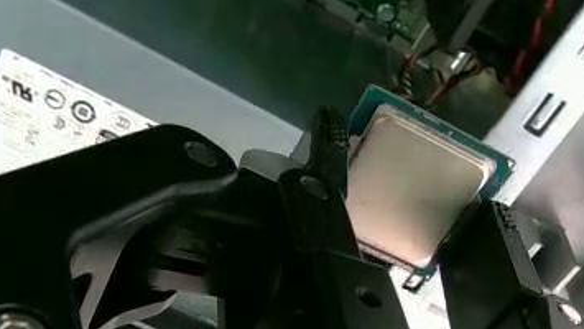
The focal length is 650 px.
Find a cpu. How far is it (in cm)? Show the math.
Location: (415, 186)
Opposite edges: (373, 249), (442, 122)
Size in pixels = sqrt((442 - 373)^2 + (249 - 122)^2) = 145 px
Real size: about 3.3 cm
Distance from the camera = focal length * real size / size in pixels = 650 * 3.3 / 145 = 14.8 cm
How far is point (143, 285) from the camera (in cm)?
10.3
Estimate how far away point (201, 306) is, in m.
0.22
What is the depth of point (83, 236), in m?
0.08
